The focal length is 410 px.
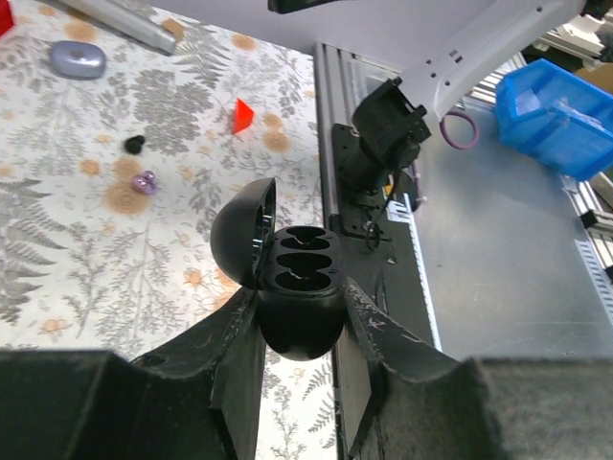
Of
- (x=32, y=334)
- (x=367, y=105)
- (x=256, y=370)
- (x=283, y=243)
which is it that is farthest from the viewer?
(x=367, y=105)

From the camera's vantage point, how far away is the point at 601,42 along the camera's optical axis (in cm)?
122.9

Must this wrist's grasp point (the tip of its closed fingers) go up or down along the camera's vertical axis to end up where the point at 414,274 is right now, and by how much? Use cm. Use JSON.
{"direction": "down", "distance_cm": 3.8}

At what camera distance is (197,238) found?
1.505 ft

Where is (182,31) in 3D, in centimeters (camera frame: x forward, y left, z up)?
(60.9, 18.4, 29.4)

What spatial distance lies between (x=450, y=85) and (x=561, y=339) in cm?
39.4

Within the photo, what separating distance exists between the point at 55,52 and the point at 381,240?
467mm

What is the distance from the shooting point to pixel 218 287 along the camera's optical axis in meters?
0.44

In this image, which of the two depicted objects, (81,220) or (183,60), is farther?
(183,60)

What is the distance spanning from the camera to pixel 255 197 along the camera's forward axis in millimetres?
121

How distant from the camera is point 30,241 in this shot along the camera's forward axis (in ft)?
1.29

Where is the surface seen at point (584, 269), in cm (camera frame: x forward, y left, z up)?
(67.6, -46.2, -6.6)

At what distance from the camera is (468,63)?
0.42 m

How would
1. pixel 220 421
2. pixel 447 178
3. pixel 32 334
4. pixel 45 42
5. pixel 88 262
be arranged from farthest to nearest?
1. pixel 447 178
2. pixel 45 42
3. pixel 88 262
4. pixel 32 334
5. pixel 220 421

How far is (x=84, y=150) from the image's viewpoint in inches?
18.38

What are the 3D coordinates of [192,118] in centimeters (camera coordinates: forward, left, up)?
(55.1, 15.2, 14.9)

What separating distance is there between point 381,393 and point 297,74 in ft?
2.25

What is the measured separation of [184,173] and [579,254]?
65.3 cm

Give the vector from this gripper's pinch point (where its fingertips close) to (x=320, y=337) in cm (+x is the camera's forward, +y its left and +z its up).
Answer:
(-3.9, -0.6, -0.9)

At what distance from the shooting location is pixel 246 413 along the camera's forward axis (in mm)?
97

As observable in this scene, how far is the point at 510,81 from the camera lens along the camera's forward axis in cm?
81.7

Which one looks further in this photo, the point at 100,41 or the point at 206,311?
the point at 100,41

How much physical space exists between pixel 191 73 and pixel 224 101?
0.07m

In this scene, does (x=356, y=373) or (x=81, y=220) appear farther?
(x=81, y=220)

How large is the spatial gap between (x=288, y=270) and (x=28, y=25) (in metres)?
0.61

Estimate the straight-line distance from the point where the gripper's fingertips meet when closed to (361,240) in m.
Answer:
0.39

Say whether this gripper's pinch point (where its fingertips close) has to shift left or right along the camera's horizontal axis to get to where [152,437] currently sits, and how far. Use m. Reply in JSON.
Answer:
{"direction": "left", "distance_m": 0.016}
